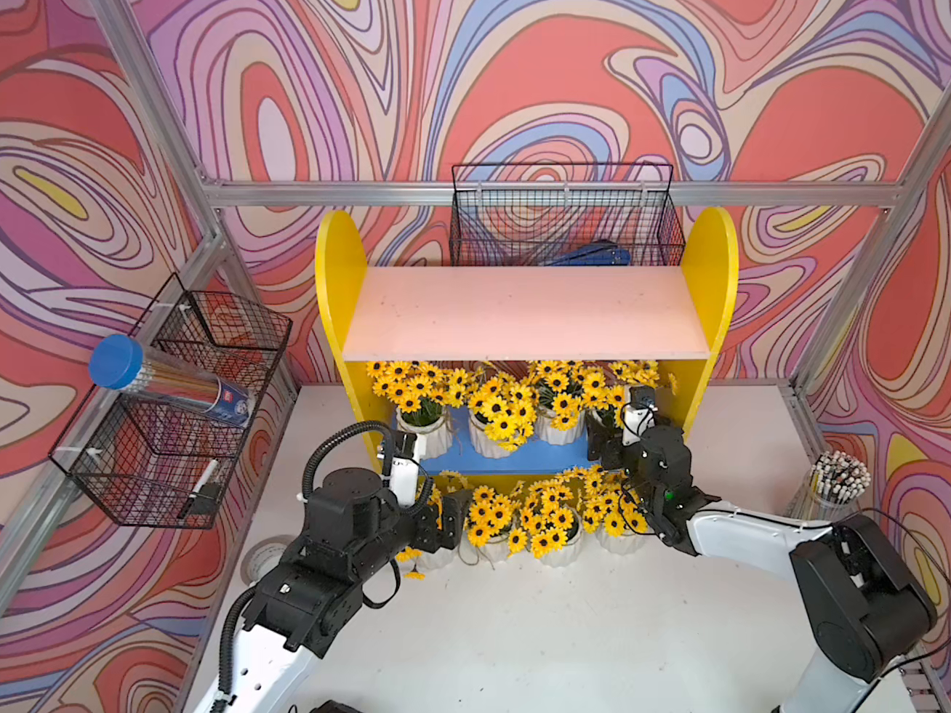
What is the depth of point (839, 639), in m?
0.49
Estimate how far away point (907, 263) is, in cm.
94.8
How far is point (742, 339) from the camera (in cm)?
118.8
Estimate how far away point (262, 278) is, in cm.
102.8
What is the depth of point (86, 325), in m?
0.68
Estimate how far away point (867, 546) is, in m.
0.51
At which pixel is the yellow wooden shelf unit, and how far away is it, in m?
(470, 371), 0.904 m
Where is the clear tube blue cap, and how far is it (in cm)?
(118, 363), 64.0 cm
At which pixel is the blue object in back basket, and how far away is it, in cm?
(603, 254), 90.3 cm
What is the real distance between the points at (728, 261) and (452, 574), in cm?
65.9
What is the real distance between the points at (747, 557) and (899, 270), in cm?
70.7
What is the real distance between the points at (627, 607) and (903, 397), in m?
0.61
